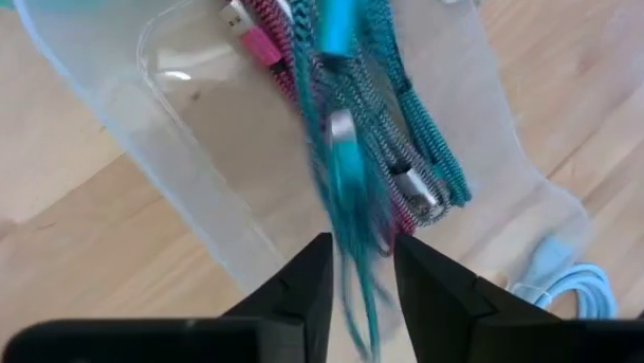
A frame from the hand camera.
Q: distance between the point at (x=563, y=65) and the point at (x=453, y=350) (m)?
0.259 meters
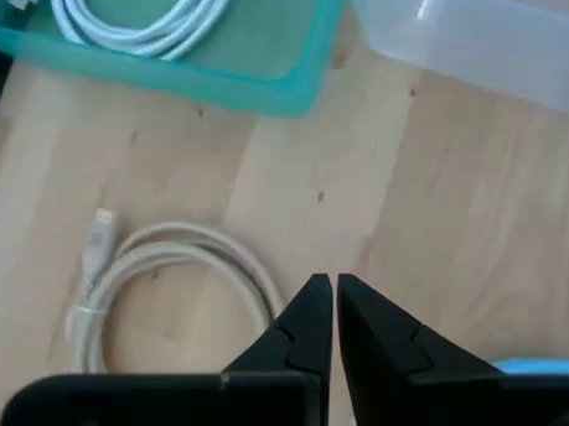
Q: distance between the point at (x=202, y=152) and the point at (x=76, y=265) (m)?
0.117 meters
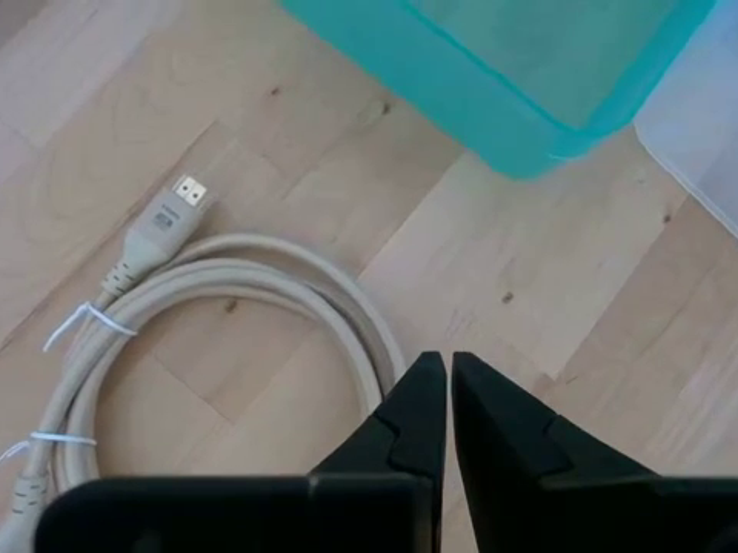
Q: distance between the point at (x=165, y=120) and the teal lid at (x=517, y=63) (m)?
0.163 meters
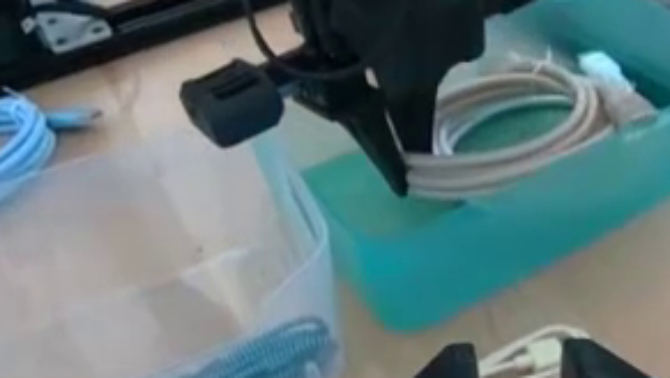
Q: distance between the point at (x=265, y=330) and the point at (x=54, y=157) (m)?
0.298 meters
